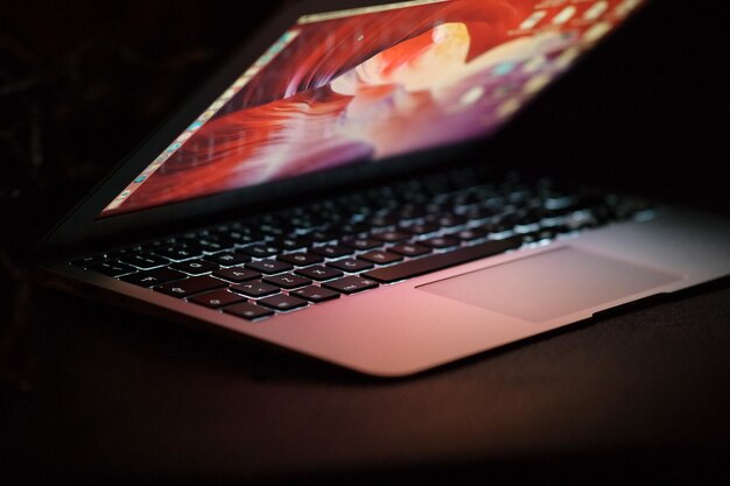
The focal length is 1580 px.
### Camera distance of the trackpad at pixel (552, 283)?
roughly 71.3 cm

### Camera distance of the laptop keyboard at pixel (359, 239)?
roughly 77.1 cm

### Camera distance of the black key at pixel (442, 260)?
roughly 74.0 cm

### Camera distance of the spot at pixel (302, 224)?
roughly 79.2 cm

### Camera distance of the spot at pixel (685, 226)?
roughly 81.9 cm

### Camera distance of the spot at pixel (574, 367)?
roughly 63.1 cm

